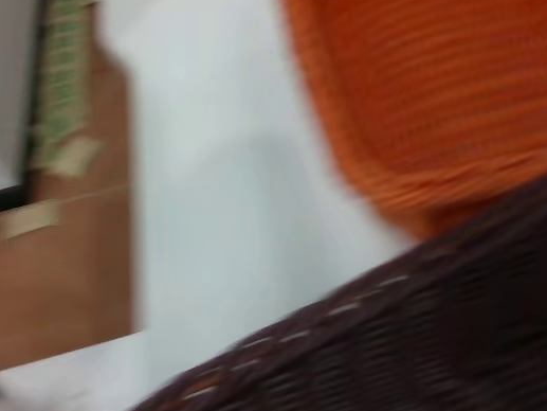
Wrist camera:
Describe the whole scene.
A blurry view shows an orange woven-looking basket at the upper right and a dark brown one at the lower right, both over a white surface. On the left is a flat brown piece that looks like cardboard, with pale strips of what looks like tape on it.
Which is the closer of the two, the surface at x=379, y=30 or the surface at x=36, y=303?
the surface at x=379, y=30
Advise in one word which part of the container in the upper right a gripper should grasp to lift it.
Rim
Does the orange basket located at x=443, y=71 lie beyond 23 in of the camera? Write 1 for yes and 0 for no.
0
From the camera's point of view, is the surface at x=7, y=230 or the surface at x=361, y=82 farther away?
the surface at x=7, y=230
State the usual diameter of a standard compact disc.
A standard compact disc is 12 centimeters in diameter.
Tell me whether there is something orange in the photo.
Yes, there is something orange at the upper right.
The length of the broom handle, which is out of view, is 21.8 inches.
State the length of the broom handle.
21.8 inches
